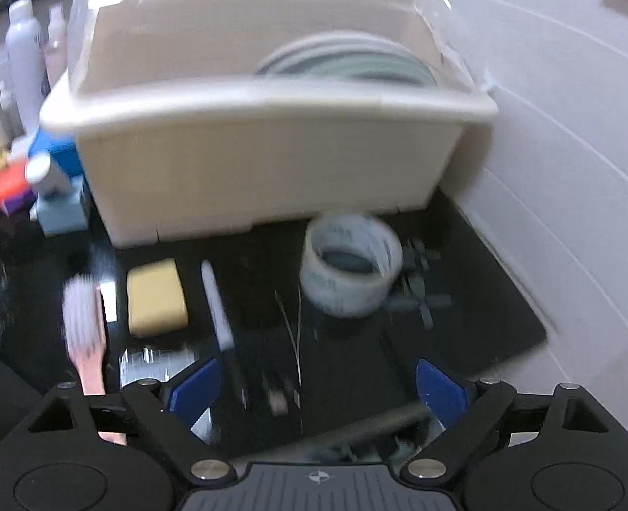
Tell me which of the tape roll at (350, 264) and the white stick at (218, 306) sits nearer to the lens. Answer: white stick
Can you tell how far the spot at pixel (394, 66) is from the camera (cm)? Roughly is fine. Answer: 27
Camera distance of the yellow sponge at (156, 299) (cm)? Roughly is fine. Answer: 27
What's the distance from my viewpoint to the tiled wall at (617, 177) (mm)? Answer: 233
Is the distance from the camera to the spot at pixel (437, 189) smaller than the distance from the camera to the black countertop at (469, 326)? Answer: Nope
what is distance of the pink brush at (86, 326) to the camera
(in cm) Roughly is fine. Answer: 24
